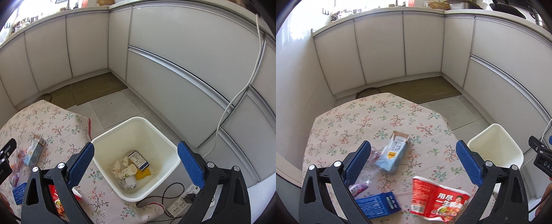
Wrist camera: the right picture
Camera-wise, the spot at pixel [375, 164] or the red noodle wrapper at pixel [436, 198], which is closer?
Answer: When the spot at pixel [375, 164] and the red noodle wrapper at pixel [436, 198] are compared by distance to the camera, the closer is the red noodle wrapper at pixel [436, 198].
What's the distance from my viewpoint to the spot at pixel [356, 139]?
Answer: The spot at pixel [356, 139] sits 316 millimeters from the camera.
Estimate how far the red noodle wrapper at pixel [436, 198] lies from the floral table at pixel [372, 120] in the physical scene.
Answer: A straight line from the floral table at pixel [372, 120] to the red noodle wrapper at pixel [436, 198] would be 326 millimeters long.
